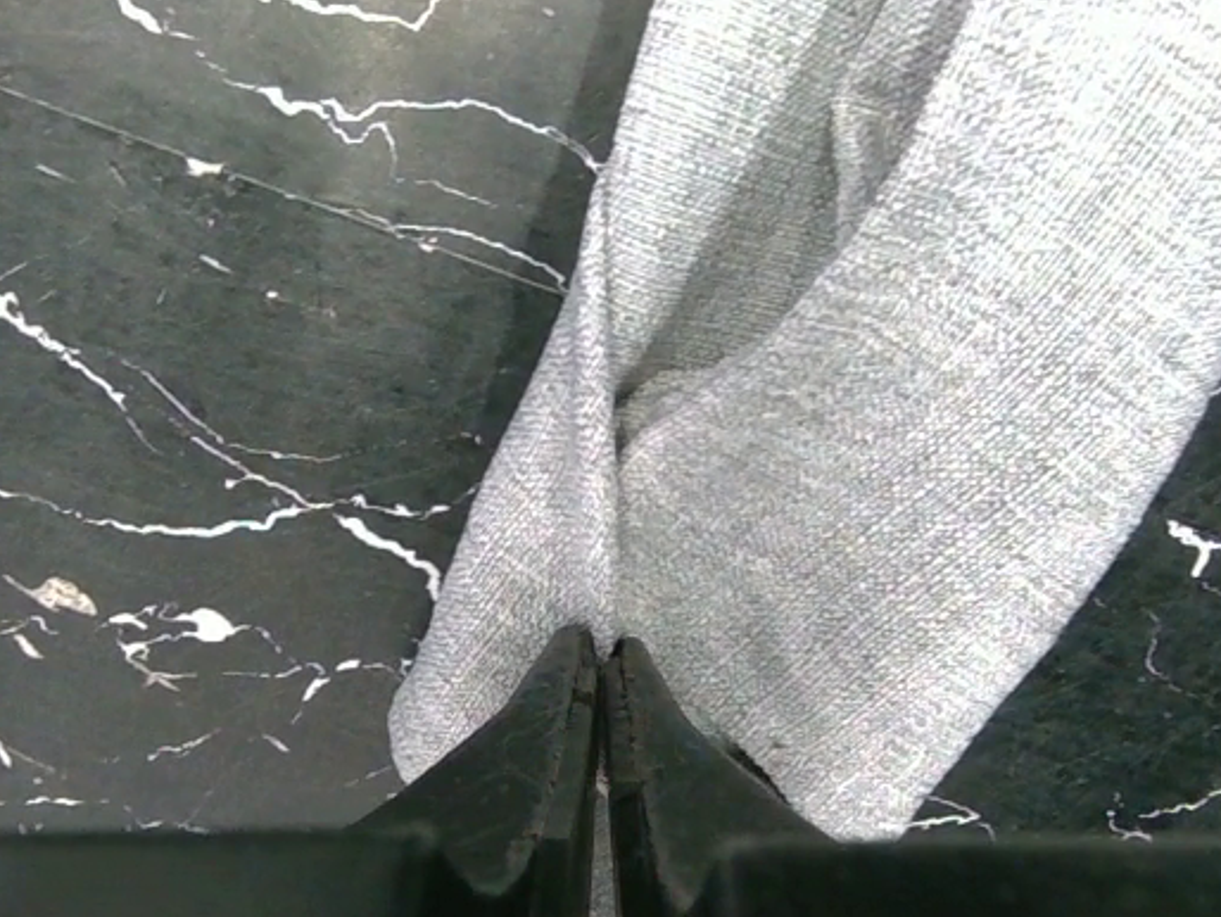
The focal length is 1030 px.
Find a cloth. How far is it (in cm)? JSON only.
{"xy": [972, 155], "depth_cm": 11.8}
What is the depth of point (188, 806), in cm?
17.4
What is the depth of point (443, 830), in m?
0.078
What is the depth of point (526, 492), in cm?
13.6
